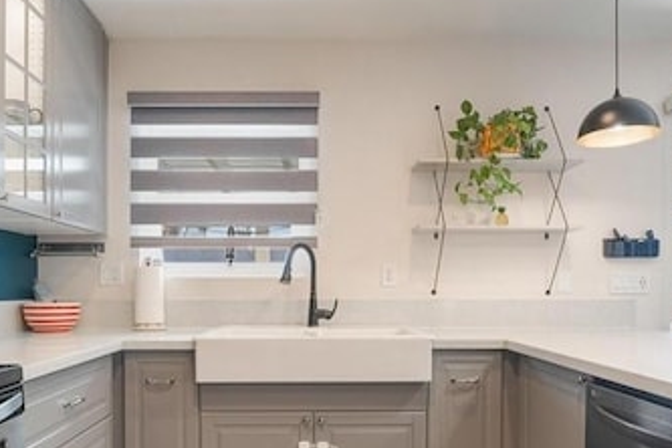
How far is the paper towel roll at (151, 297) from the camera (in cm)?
261.3
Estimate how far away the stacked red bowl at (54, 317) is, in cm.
245.3
